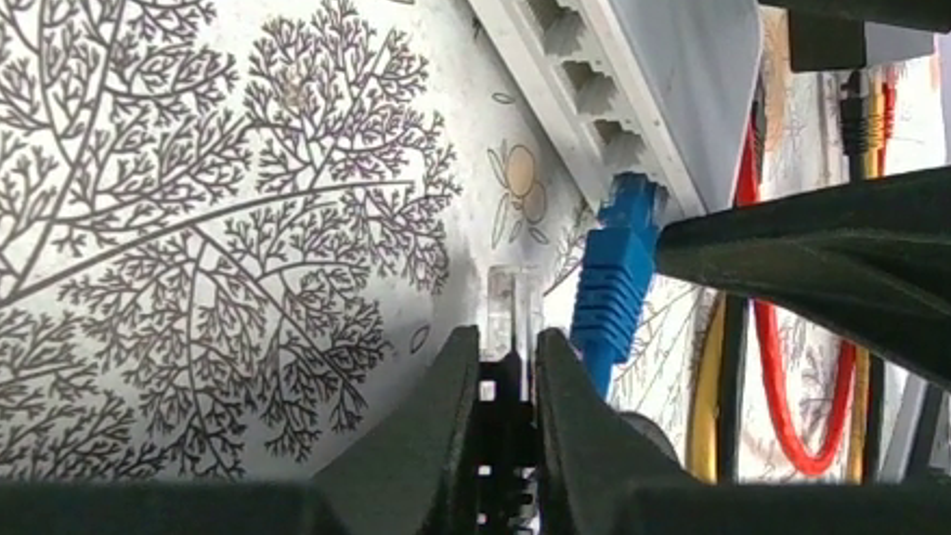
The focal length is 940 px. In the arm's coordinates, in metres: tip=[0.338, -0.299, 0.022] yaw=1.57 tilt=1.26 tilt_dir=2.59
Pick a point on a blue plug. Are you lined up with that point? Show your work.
Blue plug: pixel (611, 278)
Where the gripper would land if lowered vertically: (457, 335)
Error right in the picture ≈ 0.023 m
Error up in the picture ≈ 0.009 m
Picture right, in the arm's axes = (cos(yaw), sin(yaw)) = (cos(1.57), sin(1.57)) = (0.001, 1.000)
Picture up, in the arm's axes = (-sin(yaw), cos(yaw)) = (-1.000, 0.001)
Move = error right × picture right + error up × picture up = 0.023 × (0.001, 1.000) + 0.009 × (-1.000, 0.001) = (-0.009, 0.023) m
New position = tip + move = (0.338, -0.299) + (-0.009, 0.023) = (0.329, -0.276) m
Distance to move = √((-0.009)² + 0.023²) = 0.025 m
Lined up (within 0.02 m)? 0.025 ≥ 0.02, so no
